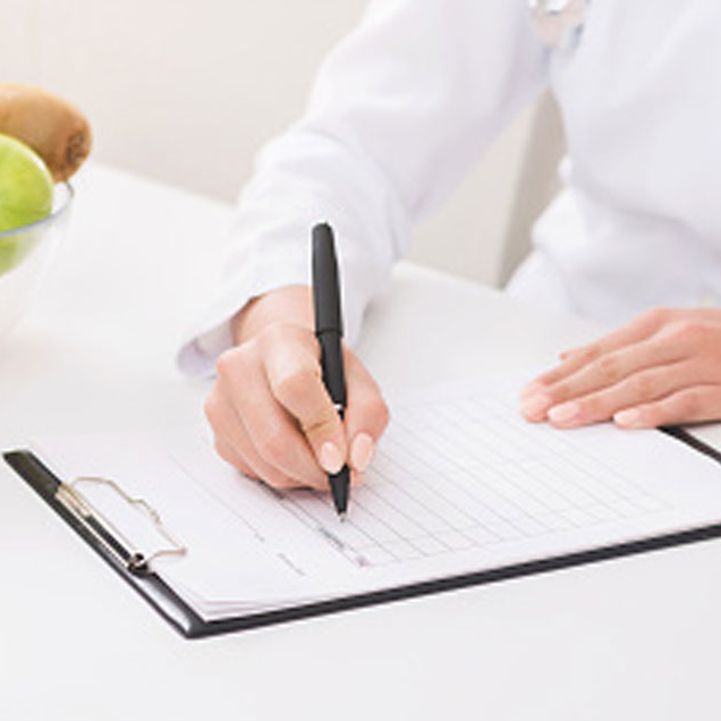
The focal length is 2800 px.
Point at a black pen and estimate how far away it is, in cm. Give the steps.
Position in the image: (330, 340)
Edge pixels: (323, 222), (342, 518)
Size in the image = √((342 − 323)² + (518 − 222)²) = 297 px
True size ≈ 12.4 cm
Distance = focal length × true size ÷ size in the image = 2800 × 12.4 ÷ 297 = 116.9 cm
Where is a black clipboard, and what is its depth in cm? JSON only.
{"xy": [198, 626], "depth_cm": 100.2}
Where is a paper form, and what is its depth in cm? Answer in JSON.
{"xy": [408, 500], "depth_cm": 111.9}
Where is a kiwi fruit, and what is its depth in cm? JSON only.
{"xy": [32, 123], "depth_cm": 130.9}
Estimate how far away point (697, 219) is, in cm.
145.4
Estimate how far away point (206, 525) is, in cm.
108.4
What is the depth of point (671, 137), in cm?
145.5
